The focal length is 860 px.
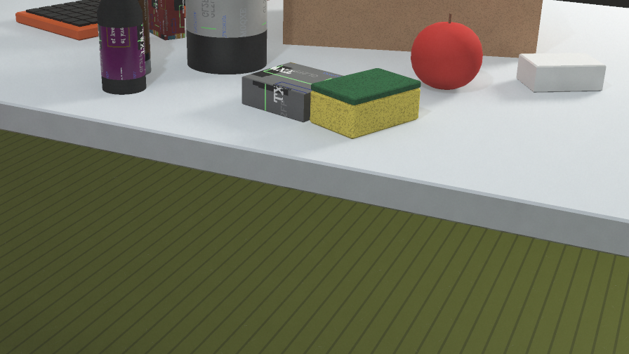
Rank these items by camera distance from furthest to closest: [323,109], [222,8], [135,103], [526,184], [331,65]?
[331,65] → [222,8] → [135,103] → [323,109] → [526,184]

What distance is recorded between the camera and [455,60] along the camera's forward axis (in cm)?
85.3

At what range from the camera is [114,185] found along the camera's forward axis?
220.0 centimetres

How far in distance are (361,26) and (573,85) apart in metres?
0.263

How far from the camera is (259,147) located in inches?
28.75

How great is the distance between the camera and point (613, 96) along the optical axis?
0.888 m

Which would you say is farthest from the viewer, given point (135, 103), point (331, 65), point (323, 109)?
point (331, 65)

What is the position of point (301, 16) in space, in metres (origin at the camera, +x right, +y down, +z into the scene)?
(-0.015, -0.191, 1.029)

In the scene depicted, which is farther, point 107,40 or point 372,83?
point 107,40

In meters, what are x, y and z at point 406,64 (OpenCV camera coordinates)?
(0.105, -0.128, 0.979)

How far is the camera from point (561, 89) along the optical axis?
89.5cm

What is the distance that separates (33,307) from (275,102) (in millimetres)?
1047

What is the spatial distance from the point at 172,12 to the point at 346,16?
0.209 metres

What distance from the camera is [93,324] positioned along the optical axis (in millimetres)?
1613

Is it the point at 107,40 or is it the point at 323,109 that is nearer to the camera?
the point at 323,109

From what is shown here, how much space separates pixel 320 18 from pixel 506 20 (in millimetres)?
217

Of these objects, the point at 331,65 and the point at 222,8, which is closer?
the point at 222,8

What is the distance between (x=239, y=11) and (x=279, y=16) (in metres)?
0.288

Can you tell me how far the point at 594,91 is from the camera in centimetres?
90.2

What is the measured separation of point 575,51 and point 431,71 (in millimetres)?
279

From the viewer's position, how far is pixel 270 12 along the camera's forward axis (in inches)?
47.25

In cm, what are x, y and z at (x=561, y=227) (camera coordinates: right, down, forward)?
(18.3, 3.8, 64.0)

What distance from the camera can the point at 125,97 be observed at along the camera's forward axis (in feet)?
2.764
